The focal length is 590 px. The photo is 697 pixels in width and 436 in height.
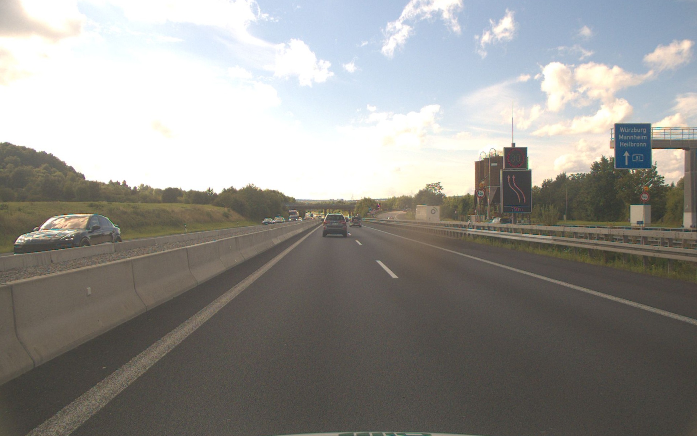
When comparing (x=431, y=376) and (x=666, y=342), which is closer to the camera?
(x=431, y=376)

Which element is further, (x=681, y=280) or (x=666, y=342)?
(x=681, y=280)

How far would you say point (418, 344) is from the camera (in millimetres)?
7157

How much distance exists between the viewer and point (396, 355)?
6.56m

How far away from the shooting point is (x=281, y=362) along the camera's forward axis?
616cm

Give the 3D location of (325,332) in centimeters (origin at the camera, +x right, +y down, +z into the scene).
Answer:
(-39, 151, 784)

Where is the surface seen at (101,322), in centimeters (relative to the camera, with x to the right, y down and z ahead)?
(-323, 131, 751)

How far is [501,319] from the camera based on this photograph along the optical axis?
889 cm

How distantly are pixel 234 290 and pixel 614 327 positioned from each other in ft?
23.5

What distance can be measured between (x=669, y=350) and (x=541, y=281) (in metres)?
7.45

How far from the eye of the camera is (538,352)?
6.76m

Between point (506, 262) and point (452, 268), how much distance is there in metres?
3.09

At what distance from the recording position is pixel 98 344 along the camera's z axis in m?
6.98

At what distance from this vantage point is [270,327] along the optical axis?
806 centimetres

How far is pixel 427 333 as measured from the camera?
7.85 meters

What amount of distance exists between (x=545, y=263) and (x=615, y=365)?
14.0 m

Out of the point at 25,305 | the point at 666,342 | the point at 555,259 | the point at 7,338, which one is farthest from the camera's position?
the point at 555,259

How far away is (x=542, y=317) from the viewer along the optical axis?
9.21 meters

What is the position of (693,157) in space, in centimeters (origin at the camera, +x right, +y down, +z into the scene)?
(2757, -436, 4756)

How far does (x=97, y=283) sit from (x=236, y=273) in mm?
7934

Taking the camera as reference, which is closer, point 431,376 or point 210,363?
point 431,376

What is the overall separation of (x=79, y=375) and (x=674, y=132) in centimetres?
5138

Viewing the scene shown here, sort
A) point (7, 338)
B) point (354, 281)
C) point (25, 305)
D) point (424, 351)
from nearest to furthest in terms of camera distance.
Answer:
point (7, 338) → point (25, 305) → point (424, 351) → point (354, 281)
